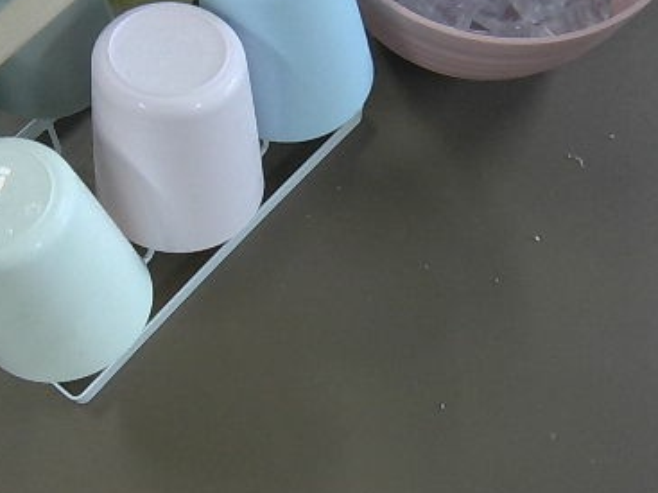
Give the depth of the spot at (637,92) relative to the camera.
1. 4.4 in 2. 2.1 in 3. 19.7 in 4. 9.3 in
3
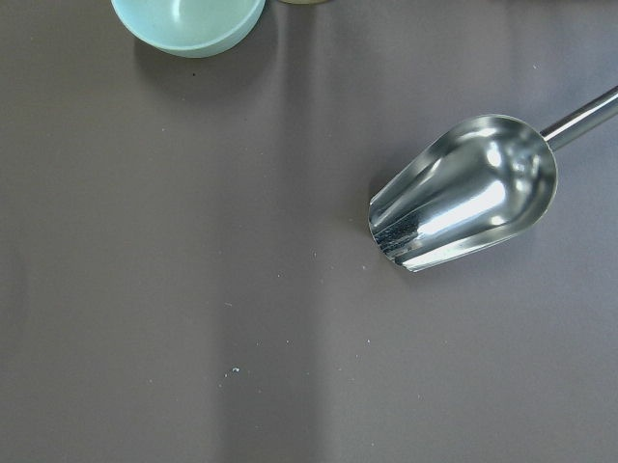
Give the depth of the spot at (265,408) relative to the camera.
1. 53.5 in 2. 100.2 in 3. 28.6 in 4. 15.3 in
4
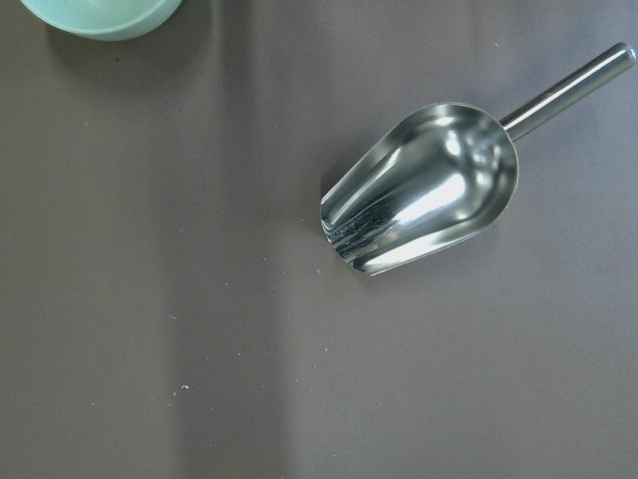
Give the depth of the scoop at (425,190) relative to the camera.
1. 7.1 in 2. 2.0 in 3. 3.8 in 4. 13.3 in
4
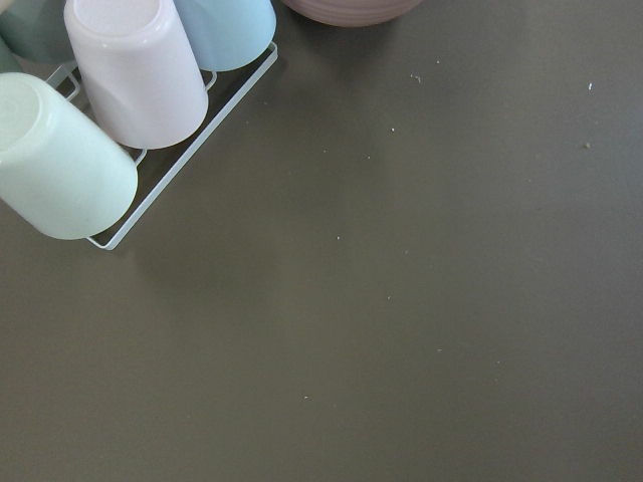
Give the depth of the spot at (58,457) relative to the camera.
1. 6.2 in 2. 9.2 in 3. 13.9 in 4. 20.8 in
3
